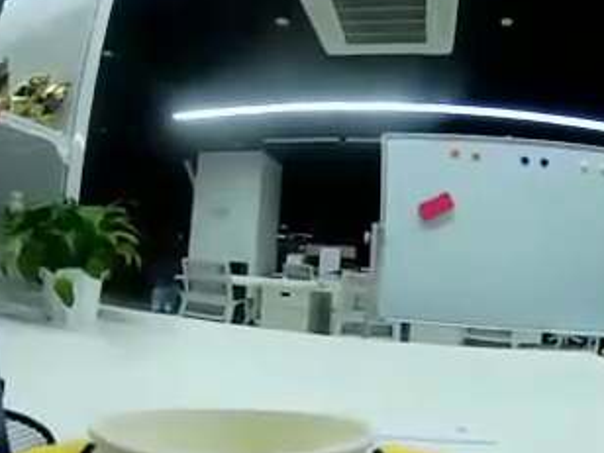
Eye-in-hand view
depth from camera for the spot at column 350, row 34
Answer in cm. Number only. 262
Who is nearer to the camera, the spot at column 28, row 146 or the spot at column 301, row 153? spot at column 28, row 146
Along the viewing direction, how far away is the spot at column 308, row 89? Answer in cm. Number only. 393
Which object has the greater depth, the spot at column 18, row 65 or the spot at column 104, row 85? spot at column 104, row 85
What's the straight distance from the spot at column 301, row 153 over to the spot at column 350, row 34? Answer in cm. Number only. 347
Let me know the depth of the spot at column 63, row 191. Answer in cm. Number only. 113
Say how far the spot at column 308, row 89 is from the spot at column 18, row 65. Answer in cm. Number only. 299
